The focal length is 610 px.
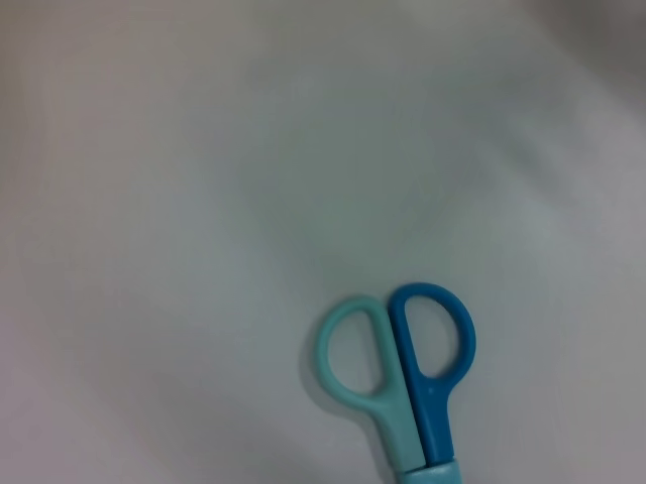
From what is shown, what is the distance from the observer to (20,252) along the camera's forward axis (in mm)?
187

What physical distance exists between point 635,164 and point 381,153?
0.311 feet

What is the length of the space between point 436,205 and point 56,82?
0.130m

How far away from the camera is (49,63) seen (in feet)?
0.645

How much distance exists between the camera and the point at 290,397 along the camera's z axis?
0.632 ft

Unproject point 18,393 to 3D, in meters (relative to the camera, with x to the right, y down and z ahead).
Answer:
(-0.086, 0.043, 0.180)

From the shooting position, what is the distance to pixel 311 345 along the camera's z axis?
196mm

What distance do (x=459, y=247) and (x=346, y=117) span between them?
0.059m

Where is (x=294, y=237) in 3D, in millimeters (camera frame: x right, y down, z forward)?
(-7, -2, 201)

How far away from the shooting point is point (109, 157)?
0.195 metres

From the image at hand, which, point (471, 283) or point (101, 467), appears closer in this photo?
point (101, 467)

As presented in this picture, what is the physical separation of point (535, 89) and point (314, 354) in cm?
12.5

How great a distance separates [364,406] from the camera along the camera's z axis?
19.1cm

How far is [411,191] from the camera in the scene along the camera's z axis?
0.689ft

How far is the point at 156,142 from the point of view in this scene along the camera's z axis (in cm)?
19.8

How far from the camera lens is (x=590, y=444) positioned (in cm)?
20.6

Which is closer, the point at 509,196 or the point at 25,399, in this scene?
the point at 25,399

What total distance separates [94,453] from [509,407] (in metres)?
0.130

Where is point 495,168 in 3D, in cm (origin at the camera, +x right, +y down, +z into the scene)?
(6.3, -2.7, 21.6)

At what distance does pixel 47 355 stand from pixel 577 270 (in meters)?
0.175
